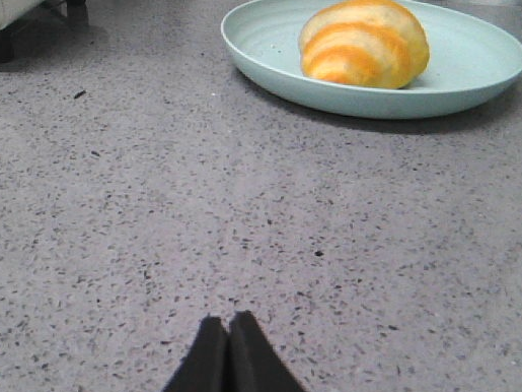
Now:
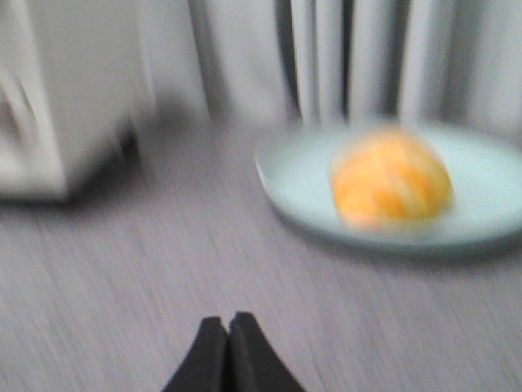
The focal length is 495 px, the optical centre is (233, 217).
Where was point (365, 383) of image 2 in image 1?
[319, 241]
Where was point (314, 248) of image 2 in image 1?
[277, 113]
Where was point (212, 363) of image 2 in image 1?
on the gripper
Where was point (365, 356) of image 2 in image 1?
[321, 217]
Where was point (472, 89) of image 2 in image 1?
out of view
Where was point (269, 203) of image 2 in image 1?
[231, 68]
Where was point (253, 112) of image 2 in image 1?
out of view
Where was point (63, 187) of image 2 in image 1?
out of view
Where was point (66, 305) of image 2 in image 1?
[0, 159]
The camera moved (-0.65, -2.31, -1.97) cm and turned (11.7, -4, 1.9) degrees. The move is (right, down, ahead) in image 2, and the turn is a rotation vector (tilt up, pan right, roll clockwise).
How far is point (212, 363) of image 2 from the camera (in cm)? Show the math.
Same point in image 1: it moves with the camera, so can't triangulate
Depth ≈ 8.9 cm
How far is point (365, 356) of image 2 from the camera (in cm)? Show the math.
Same point in image 1: (321, 217)
Lens distortion: small
With the camera's turn undone = (321, 217) rotated by (-11.7, 4, -1.9) degrees = (361, 317)
Disparity in y = 317 - 356 = -39 px
Pixels from centre = 317 - 217 = 100 px
Depth = (focal length × move down - pixels from centre × move ahead) / disparity = (495 × (-2.31) - 100 × (-1.97)) / (-39) = (-1143.45 - (-197)) / (-39) = -946.45 / (-39) = 24.3 cm
